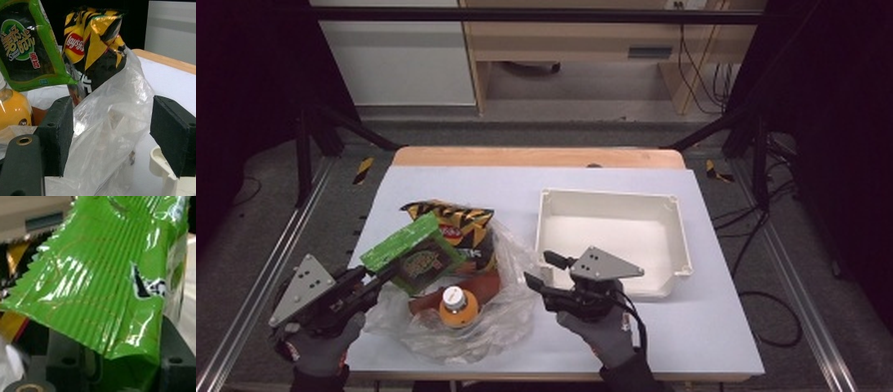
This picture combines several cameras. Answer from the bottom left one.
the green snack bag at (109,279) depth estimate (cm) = 8.9
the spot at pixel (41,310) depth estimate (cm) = 8.1
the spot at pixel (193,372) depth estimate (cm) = 7.4
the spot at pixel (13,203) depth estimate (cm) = 156.0
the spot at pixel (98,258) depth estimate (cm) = 9.4
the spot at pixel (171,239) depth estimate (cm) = 10.9
